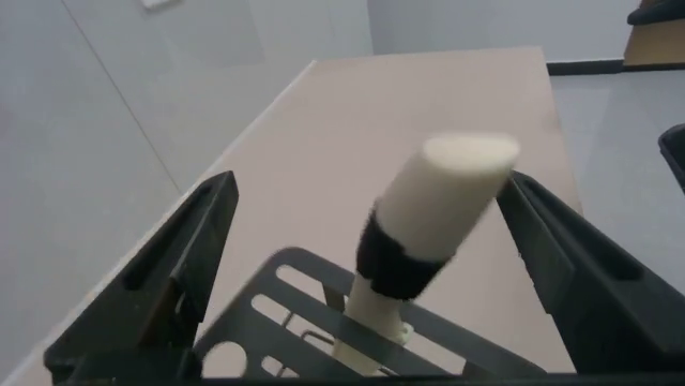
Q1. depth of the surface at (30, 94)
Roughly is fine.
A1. 0.38 meters.

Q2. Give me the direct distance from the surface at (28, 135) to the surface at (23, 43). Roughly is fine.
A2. Approximately 0.10 meters.

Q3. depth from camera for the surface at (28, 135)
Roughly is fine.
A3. Estimated at 0.38 meters.

